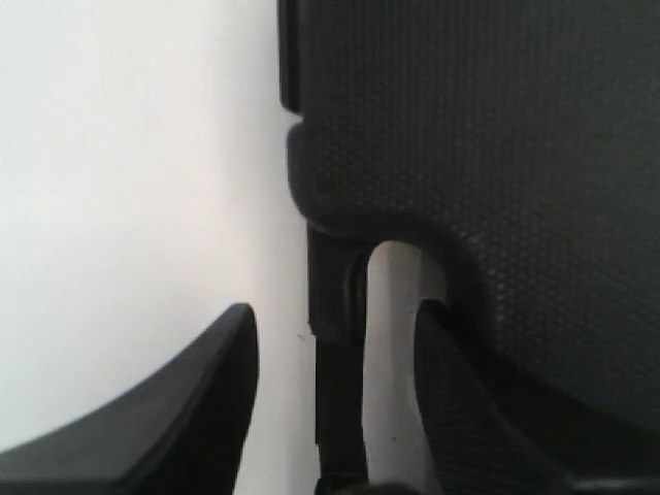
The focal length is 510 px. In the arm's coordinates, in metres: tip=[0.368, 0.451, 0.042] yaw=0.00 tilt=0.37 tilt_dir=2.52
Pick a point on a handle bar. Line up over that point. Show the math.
Handle bar: pixel (335, 403)
Going straight down, the gripper lands at: (353, 343)
Gap right in the image ≈ -0.007 m
Gap up in the image ≈ -0.022 m
Image right, in the arm's axes = (cos(yaw), sin(yaw)) = (cos(0.00), sin(0.00)) = (1.000, 0.000)
Image up, in the arm's axes = (-sin(yaw), cos(yaw)) = (0.000, 1.000)
Move = gap right × image right + gap up × image up = -0.007 × (1.000, 0.000) + (-0.022) × (0.000, 1.000) = (-0.007, -0.022) m
New position = tip + move = (0.368, 0.451) + (-0.007, -0.022) = (0.361, 0.429) m
Length of the move = √((-0.007)² + (-0.022)²) = 0.023 m
Lined up before moving (within 0.02 m)? 0.023 ≥ 0.02, so no
